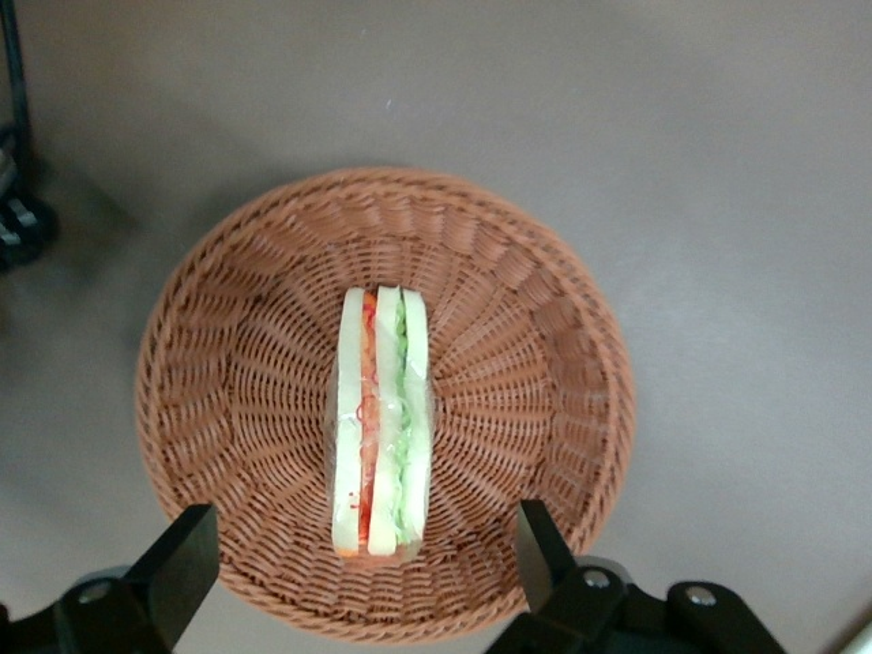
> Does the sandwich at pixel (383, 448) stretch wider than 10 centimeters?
nope
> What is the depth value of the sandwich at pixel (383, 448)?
The sandwich at pixel (383, 448) has a depth from the camera of 26.3 centimeters.
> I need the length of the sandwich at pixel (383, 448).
At its longest, the sandwich at pixel (383, 448) measures roughly 14.8 centimeters.
